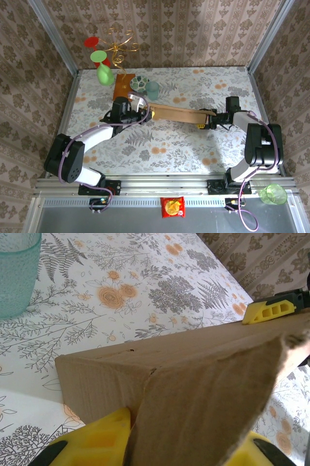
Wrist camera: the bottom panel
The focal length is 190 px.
**Am I to the right of the teal cup at 14,272, meaning I should slide left?
Options: Yes | No**
Yes

**Along the gripper's pointing direction, how far is the fingertip plane from the teal cup at 14,272?
Options: 5.1 cm | 10.1 cm**
10.1 cm

